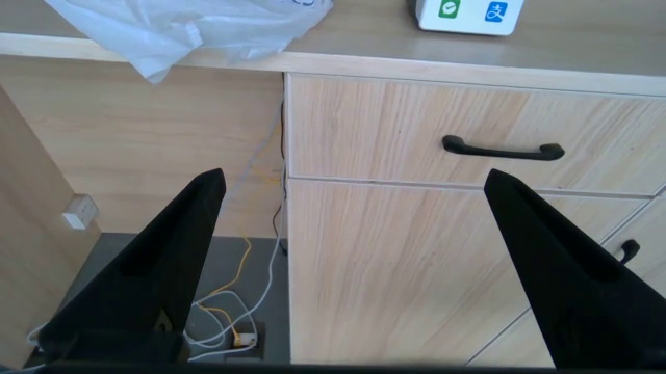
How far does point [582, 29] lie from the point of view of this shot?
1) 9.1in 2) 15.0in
2
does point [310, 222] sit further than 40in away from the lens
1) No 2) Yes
1
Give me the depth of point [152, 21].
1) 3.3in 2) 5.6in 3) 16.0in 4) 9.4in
4
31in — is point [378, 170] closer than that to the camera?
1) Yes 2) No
1
